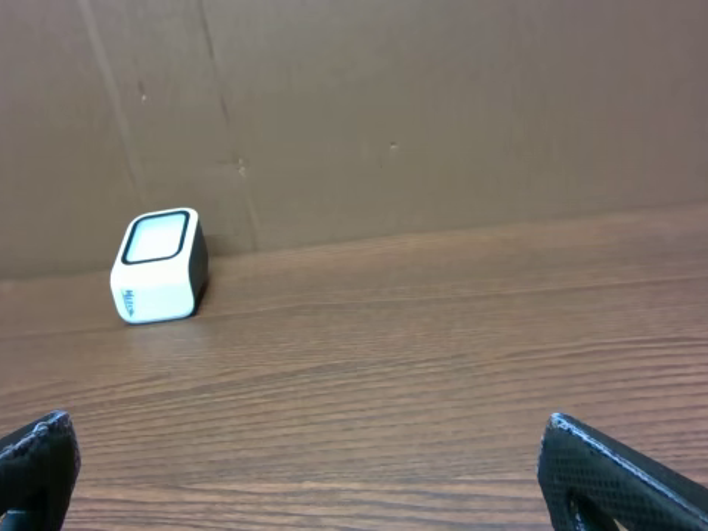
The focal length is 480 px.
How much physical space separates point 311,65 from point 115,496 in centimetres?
47.2

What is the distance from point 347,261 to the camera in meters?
0.59

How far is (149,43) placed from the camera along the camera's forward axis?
543mm

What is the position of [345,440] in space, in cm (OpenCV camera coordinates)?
(-0.6, 12.2, 33.5)

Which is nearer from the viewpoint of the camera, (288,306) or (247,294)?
(288,306)

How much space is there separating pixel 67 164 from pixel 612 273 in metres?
0.67

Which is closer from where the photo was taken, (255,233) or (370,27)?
(370,27)

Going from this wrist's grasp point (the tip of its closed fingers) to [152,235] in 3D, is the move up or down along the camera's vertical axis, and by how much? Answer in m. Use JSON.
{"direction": "up", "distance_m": 0.070}

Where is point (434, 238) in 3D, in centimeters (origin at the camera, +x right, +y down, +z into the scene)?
(9.9, -3.4, 61.2)

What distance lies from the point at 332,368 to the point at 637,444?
8.53 inches

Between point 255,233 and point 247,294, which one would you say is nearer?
point 247,294

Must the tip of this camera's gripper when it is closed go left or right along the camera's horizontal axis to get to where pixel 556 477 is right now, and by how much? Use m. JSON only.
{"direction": "right", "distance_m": 0.047}

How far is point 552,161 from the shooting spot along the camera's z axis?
59.1 centimetres

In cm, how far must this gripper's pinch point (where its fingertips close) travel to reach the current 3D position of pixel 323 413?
27.8

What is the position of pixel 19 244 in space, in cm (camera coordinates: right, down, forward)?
(-50.5, -3.2, 67.3)

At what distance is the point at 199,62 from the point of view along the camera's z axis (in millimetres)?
552

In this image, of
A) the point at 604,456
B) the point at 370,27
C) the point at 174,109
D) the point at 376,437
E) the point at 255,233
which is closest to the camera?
the point at 604,456

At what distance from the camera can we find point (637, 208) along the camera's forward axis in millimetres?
612

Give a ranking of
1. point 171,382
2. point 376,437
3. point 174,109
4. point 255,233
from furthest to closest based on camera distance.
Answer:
point 255,233
point 174,109
point 171,382
point 376,437

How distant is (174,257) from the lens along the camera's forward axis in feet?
1.65

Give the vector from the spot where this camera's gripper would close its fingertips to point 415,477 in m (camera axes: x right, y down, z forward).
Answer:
(0.047, 0.097, 0.208)

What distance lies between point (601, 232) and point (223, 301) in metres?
0.43

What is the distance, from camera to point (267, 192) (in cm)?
62.0

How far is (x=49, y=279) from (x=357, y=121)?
1.642 feet

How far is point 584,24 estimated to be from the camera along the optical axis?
0.53m

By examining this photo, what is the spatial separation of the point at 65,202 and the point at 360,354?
1.631 feet

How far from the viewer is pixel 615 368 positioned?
1.217 ft
